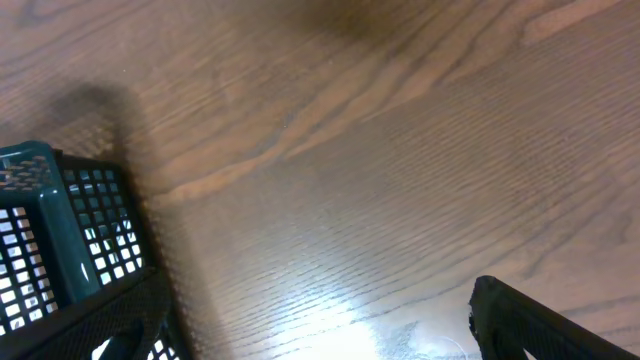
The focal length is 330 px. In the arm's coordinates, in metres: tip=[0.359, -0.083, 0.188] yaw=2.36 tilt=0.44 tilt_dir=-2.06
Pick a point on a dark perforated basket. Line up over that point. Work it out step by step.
Dark perforated basket: pixel (54, 243)
Spot straight below the gripper: (347, 215)
Offset right in the picture ≈ -0.289 m
Offset up in the picture ≈ -0.034 m
Picture right, in the arm's axes = (cos(yaw), sin(yaw)) = (cos(2.36), sin(2.36)) = (-0.710, 0.704)
Picture up, in the arm's axes = (-sin(yaw), cos(yaw)) = (-0.704, -0.710)
Move = offset right × picture right + offset up × picture up = -0.289 × (-0.710, 0.704) + (-0.034) × (-0.704, -0.710) = (0.229, -0.179) m
Target = tip + move = (0.359, -0.083) + (0.229, -0.179) = (0.588, -0.262) m
Length of the move = √(0.229² + (-0.179)²) = 0.291 m
Lined up already (within 0.02 m)? 0.291 ≥ 0.02, so no
